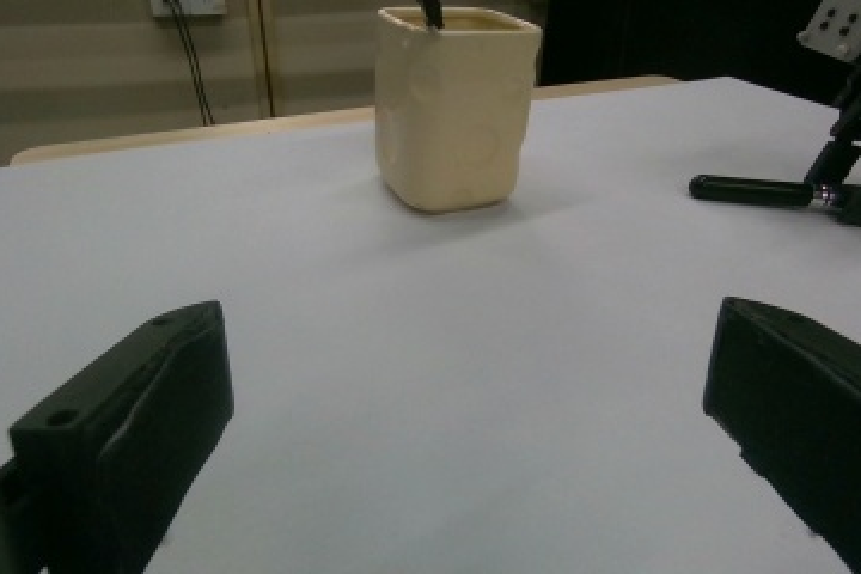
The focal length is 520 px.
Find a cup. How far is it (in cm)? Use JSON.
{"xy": [453, 72], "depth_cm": 27.7}
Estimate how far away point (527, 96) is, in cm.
30.6
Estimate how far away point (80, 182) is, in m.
0.352
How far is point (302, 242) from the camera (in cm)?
30.3
